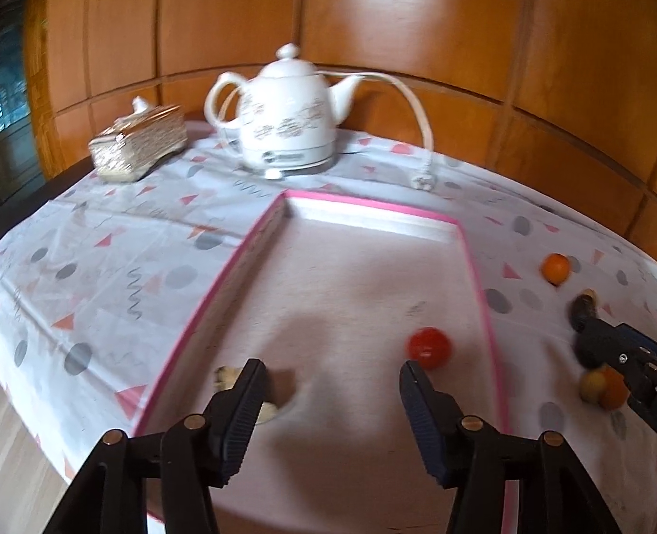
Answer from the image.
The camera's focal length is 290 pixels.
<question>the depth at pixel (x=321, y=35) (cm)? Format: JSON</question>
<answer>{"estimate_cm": 41.1}</answer>
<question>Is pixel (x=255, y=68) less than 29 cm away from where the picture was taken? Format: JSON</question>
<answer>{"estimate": false}</answer>
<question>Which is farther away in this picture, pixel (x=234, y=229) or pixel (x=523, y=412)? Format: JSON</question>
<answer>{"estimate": "pixel (x=234, y=229)"}</answer>
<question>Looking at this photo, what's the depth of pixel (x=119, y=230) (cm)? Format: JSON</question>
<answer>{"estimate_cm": 29.8}</answer>
